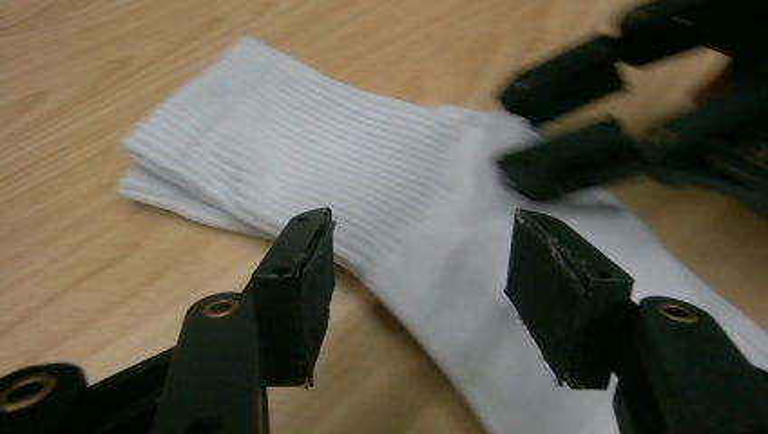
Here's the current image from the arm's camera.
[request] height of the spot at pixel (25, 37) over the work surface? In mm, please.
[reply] Roughly 0 mm.
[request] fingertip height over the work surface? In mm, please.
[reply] Roughly 20 mm.
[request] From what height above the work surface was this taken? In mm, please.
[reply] Roughly 121 mm.
